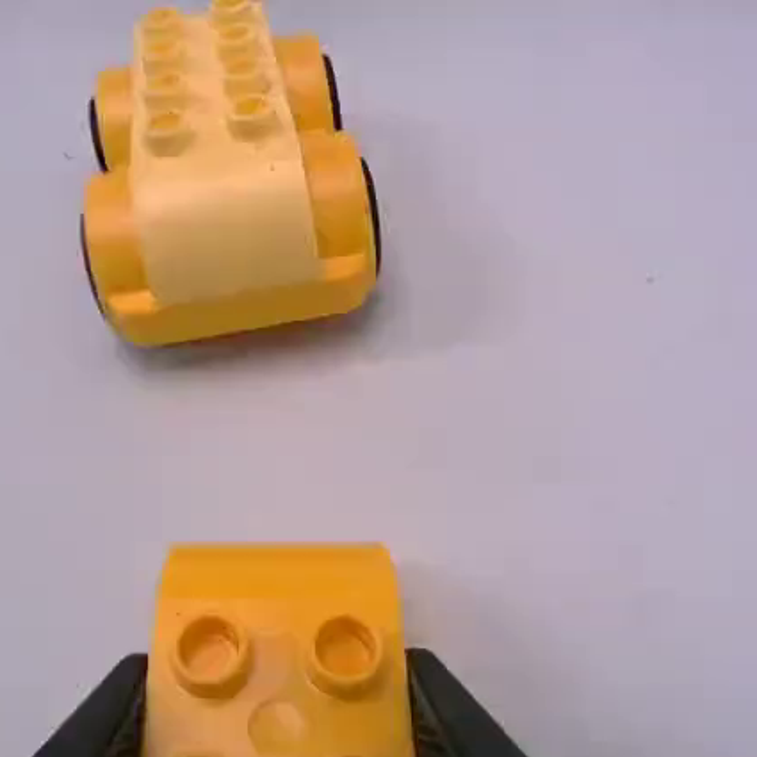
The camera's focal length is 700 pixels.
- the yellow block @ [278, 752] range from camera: 0.082 meters.
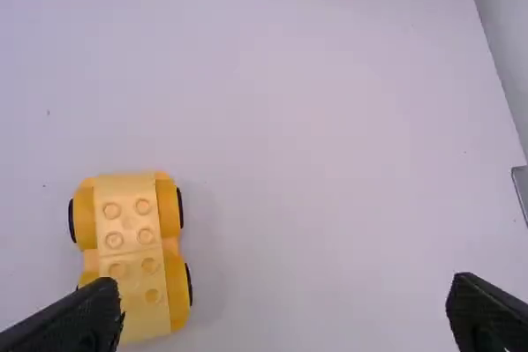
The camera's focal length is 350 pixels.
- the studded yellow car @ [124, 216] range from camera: 0.185 meters.
